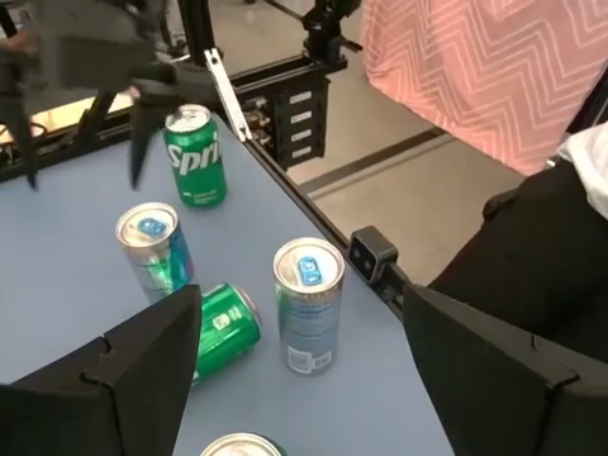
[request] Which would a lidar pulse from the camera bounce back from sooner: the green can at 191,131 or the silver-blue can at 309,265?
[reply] the silver-blue can
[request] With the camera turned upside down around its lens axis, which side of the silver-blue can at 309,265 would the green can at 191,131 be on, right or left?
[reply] right
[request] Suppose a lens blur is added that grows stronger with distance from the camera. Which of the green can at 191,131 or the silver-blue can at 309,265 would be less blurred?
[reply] the silver-blue can
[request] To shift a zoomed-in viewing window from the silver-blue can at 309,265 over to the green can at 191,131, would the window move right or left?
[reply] left
